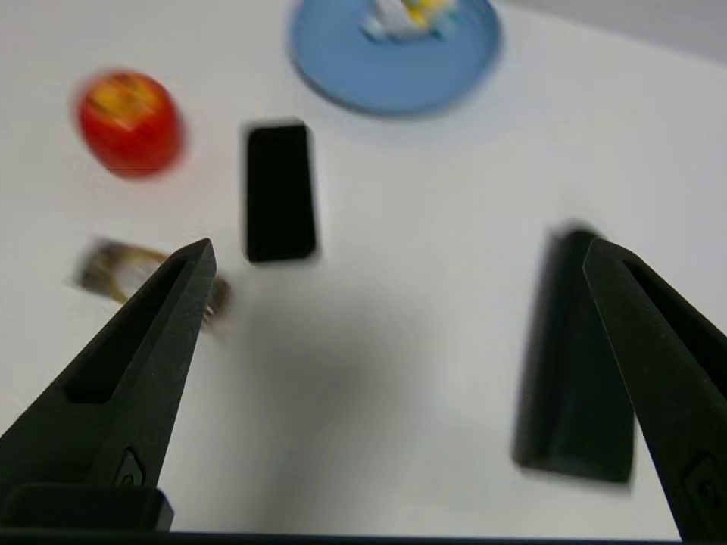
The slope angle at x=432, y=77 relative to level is 6°.
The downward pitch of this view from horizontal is 65°.
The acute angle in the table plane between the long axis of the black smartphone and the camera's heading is 9°.
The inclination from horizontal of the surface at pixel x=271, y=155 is 2°.
